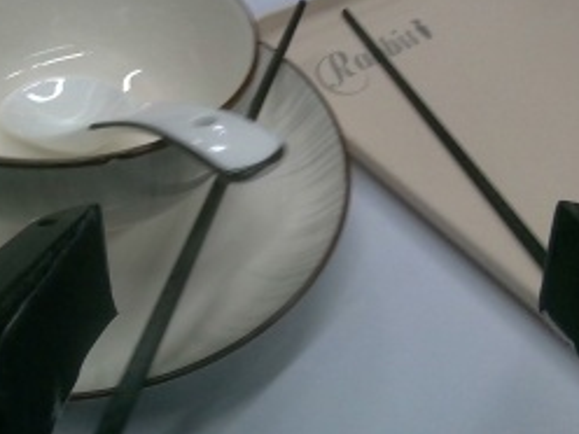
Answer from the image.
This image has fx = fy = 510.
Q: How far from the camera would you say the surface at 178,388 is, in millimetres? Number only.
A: 165
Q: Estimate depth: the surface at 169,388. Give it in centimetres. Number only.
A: 16
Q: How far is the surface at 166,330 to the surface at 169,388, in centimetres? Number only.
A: 2
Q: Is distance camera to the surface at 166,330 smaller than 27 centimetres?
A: yes
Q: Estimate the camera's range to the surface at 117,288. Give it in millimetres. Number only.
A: 176
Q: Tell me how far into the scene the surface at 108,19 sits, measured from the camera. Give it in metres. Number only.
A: 0.19
